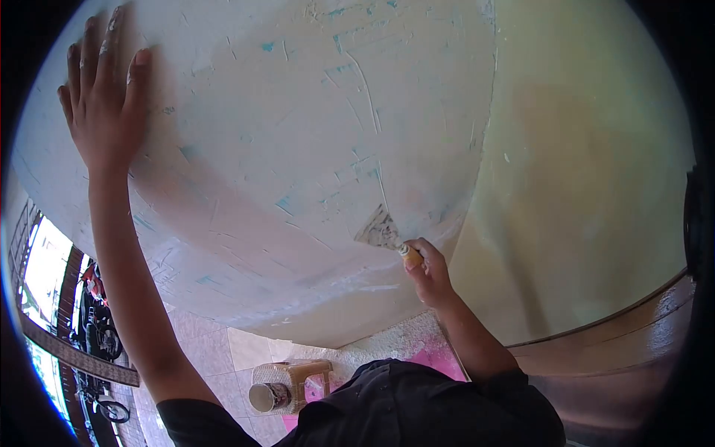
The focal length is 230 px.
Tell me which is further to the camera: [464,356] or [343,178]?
[464,356]

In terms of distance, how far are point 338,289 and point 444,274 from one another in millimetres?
285

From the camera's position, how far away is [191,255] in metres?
0.278

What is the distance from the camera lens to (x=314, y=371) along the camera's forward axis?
109.6cm

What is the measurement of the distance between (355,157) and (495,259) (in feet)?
1.324

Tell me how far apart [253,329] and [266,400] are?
579 millimetres

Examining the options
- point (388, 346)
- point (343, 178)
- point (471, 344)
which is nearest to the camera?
point (343, 178)

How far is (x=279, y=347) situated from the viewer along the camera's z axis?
1426mm

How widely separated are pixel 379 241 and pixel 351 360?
1.322m

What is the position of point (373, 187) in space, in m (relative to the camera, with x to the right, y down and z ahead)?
(0.025, -0.053, 0.323)

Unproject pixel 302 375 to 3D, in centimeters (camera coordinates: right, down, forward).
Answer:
(-27.3, 77.7, 96.2)

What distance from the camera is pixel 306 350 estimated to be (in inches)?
54.18

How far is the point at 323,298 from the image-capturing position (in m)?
0.561

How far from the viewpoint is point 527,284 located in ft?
1.111

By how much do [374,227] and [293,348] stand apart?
1.489 meters

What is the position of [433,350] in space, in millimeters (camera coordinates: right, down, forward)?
(508, 814, 1249)

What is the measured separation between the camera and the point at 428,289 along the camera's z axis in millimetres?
331

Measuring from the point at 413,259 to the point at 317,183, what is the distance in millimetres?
183

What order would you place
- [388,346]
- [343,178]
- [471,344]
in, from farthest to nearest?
[388,346], [471,344], [343,178]

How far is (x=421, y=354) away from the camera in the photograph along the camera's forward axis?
4.077ft

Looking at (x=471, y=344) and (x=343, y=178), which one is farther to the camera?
(x=471, y=344)

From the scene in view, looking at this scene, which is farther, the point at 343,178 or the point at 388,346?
the point at 388,346

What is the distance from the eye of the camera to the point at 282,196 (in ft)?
0.898
